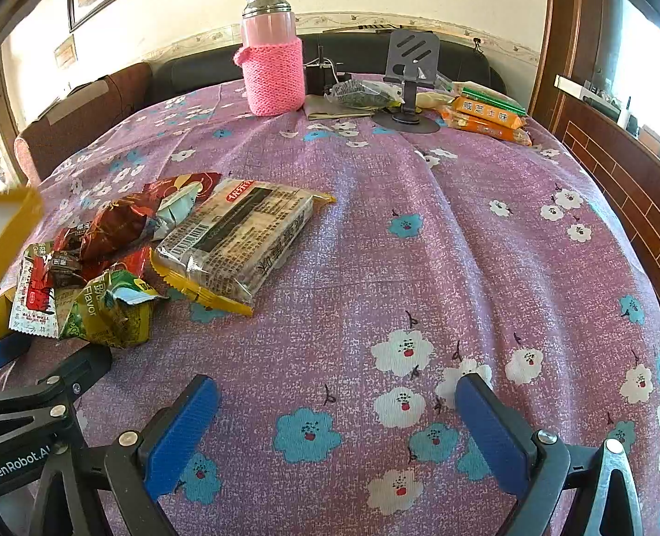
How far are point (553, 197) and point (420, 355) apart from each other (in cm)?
18.8

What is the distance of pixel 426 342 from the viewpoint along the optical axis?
121 millimetres

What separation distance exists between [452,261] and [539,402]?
8.9 centimetres

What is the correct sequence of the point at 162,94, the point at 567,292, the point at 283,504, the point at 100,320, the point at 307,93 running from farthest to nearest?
the point at 162,94 > the point at 307,93 > the point at 567,292 > the point at 100,320 > the point at 283,504

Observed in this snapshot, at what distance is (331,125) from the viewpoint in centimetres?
29.7

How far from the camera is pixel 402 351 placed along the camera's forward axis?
0.119 metres

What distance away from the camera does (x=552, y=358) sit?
4.04 inches

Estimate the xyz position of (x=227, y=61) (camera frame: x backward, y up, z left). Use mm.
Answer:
(-1123, 1081, 525)

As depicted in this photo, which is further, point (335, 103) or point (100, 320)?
point (335, 103)

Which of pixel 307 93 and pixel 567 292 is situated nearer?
pixel 567 292

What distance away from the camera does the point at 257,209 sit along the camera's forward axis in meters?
0.160

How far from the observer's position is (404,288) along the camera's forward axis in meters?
0.142

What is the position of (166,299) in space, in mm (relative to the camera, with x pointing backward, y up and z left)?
(-141, -16, 92)

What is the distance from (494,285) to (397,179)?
11.0 cm

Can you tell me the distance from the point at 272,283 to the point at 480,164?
0.215 metres

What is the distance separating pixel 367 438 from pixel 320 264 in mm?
91

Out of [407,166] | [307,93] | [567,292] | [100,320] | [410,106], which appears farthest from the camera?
[307,93]

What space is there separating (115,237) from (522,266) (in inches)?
10.46

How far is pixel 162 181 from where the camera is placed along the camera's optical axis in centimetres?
21.6

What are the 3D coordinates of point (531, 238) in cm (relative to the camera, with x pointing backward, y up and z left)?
(-16.2, 2.4, -13.9)

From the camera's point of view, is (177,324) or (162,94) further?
(162,94)

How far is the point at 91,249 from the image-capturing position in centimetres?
14.8

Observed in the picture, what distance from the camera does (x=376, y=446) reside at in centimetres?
9.2
